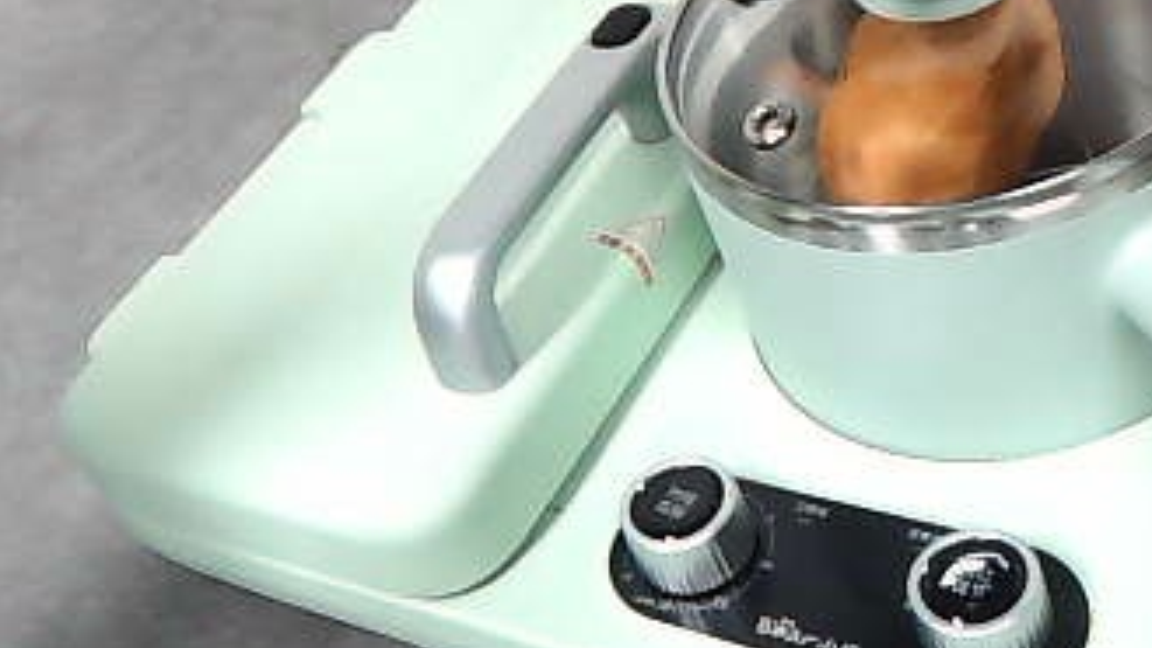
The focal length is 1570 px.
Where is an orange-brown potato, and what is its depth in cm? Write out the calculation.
Location: (943, 106)
Opposite edges: (820, 125), (1064, 78)
Size in pixels = sqrt((1064 - 820)^2 + (125 - 78)^2) = 248 px
Actual size ≈ 6.9 cm
Depth = focal length * actual size / size in pixels = 1570 * 6.9 / 248 = 43.7 cm
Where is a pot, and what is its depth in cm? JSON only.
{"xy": [1013, 324], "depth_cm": 38.5}
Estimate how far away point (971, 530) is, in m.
0.416
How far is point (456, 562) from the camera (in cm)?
43.9
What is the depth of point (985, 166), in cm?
41.5
